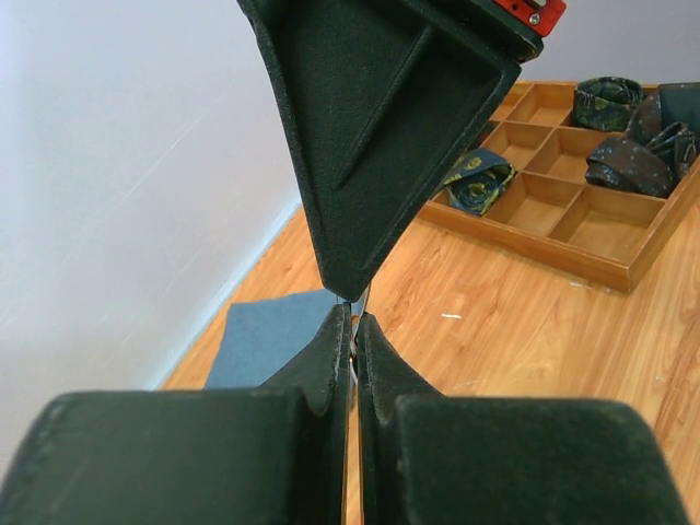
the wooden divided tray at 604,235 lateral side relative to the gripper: Right
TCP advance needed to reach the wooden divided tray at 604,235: 262 mm
